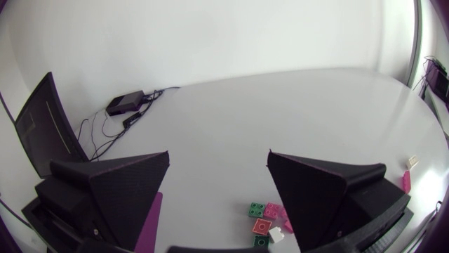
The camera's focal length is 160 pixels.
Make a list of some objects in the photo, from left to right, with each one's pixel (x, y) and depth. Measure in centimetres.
1. purple flat object: [153, 228], 30.0 cm
2. green toy brick: [256, 209], 28.9 cm
3. green toy brick: [262, 241], 23.1 cm
4. red toy brick: [262, 226], 25.8 cm
5. pink toy brick: [272, 211], 27.7 cm
6. white toy brick: [275, 234], 22.7 cm

